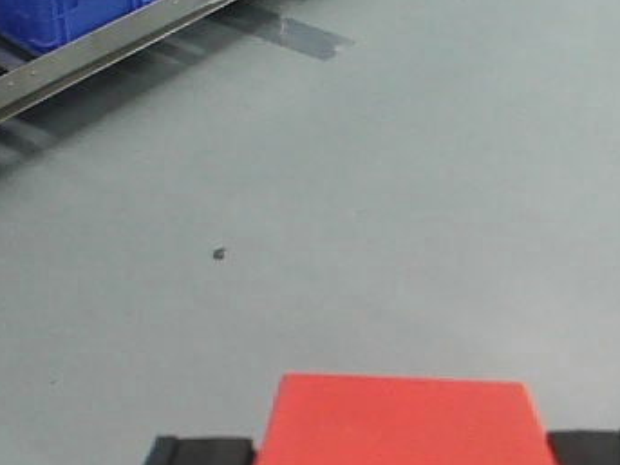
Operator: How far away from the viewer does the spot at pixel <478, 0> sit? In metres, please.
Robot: 2.49 m
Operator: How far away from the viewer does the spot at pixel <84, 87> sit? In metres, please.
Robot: 2.18 m
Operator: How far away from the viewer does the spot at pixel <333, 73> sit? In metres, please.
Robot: 2.24 m
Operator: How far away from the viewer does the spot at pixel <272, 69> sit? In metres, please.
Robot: 2.27 m
